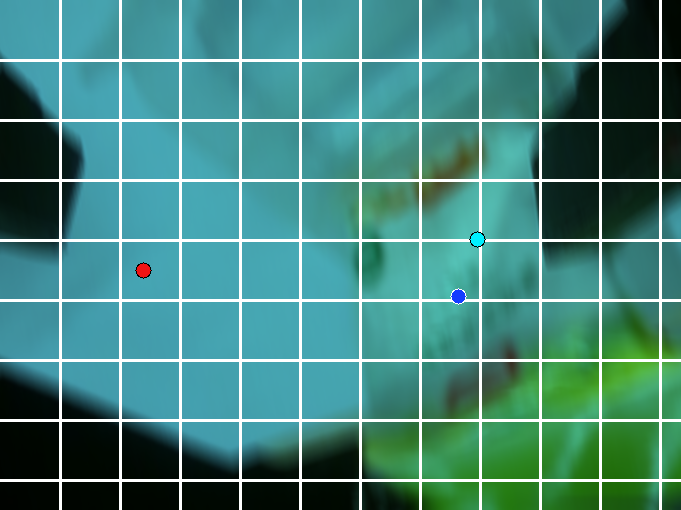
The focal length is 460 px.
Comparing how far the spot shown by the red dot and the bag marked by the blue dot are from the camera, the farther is the spot shown by the red dot.
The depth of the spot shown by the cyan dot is 7 inches.
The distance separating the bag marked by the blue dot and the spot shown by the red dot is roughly 11 inches.
